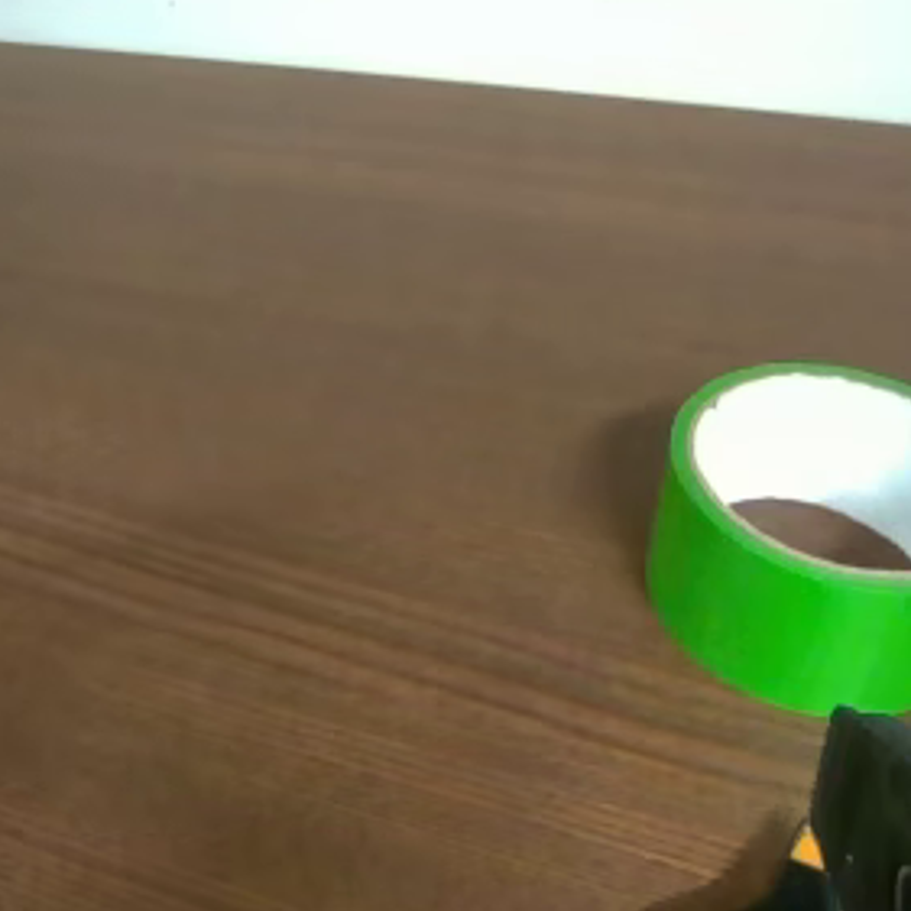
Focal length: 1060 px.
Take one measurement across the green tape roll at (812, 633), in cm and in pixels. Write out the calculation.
True span ≈ 9.9 cm
Edges: (746, 691), (900, 384)
Apparent span = √((900 − 746)² + (691 − 384)²) = 343 px
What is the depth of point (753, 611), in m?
0.27
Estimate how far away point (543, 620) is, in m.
0.30
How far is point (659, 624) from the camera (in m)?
0.30
